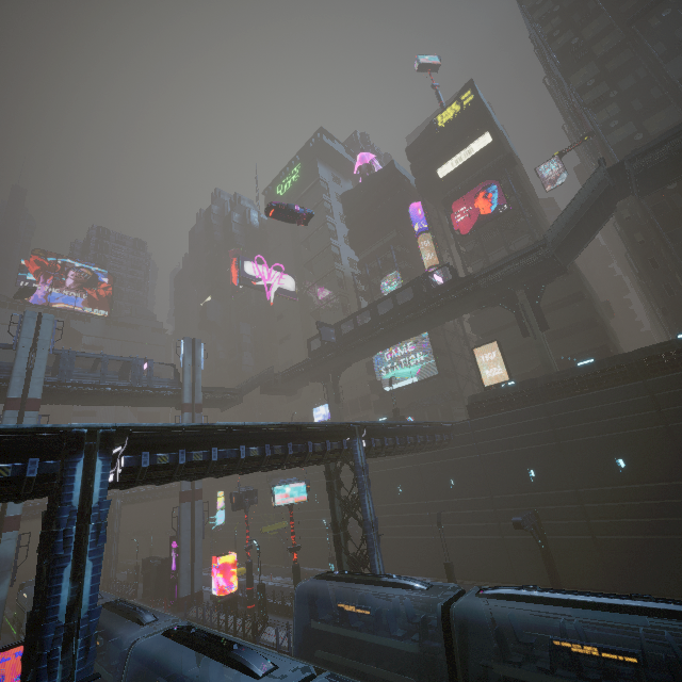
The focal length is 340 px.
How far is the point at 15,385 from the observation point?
2841cm

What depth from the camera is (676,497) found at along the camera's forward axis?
65.6 feet

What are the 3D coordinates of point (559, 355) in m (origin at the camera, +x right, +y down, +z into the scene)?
(22.38, 1.47, 34.84)

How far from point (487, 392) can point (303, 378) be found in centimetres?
2774

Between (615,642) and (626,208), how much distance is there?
1501 inches

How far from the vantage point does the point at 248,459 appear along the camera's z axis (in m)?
15.8

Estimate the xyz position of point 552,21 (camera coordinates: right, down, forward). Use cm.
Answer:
(2470, -3726, 3981)

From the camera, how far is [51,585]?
9922 millimetres

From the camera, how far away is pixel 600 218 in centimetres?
2841

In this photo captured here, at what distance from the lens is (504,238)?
1537 inches

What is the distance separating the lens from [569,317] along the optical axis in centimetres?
3450

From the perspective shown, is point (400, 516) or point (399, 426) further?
point (400, 516)

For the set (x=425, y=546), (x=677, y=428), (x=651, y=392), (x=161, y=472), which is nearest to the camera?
(x=161, y=472)

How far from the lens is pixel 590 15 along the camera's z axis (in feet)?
124

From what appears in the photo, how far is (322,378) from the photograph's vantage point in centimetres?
4834

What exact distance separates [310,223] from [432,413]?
5282 cm

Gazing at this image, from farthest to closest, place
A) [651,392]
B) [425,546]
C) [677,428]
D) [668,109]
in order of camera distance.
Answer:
[668,109] → [425,546] → [651,392] → [677,428]

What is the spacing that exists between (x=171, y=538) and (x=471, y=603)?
34.7 metres

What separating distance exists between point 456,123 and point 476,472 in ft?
155

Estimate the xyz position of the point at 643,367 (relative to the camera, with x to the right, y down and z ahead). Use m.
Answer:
(19.70, 1.70, 22.23)

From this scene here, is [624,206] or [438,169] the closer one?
[624,206]

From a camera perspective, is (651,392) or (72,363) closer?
(651,392)

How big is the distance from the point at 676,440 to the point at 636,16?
135 feet
